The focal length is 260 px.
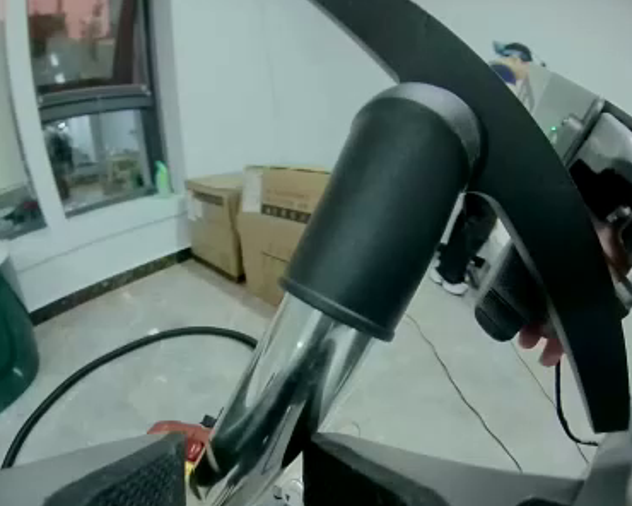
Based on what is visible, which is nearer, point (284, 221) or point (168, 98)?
point (284, 221)

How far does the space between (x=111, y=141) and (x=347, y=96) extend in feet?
6.00

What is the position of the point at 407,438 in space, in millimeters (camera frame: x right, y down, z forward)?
(336, 587, 729)

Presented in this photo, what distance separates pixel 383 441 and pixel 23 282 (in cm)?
172.3

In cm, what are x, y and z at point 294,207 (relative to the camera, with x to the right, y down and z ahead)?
(-7.7, -17.1, 98.5)

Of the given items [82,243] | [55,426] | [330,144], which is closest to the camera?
[55,426]

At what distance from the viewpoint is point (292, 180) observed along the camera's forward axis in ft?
3.22

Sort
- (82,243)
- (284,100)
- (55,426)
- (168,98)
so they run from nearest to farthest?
(55,426) < (82,243) < (168,98) < (284,100)

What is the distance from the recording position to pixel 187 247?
157.3cm

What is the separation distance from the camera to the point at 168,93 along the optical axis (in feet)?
4.21

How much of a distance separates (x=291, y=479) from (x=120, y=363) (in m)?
0.79

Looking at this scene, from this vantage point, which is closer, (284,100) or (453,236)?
(453,236)

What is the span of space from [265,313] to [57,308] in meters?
1.16

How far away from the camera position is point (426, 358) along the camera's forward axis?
1.08 metres

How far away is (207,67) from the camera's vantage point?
1.34 metres

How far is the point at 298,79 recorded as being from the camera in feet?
6.51

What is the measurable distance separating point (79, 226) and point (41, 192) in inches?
10.14

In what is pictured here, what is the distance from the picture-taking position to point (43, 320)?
33.20 inches

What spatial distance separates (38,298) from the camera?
32.20 inches

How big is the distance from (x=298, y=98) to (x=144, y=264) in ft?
5.72

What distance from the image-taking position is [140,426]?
57.2 centimetres

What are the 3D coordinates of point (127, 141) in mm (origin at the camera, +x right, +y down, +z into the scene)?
(-1107, -759, 1306)

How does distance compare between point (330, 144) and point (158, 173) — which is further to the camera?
point (330, 144)
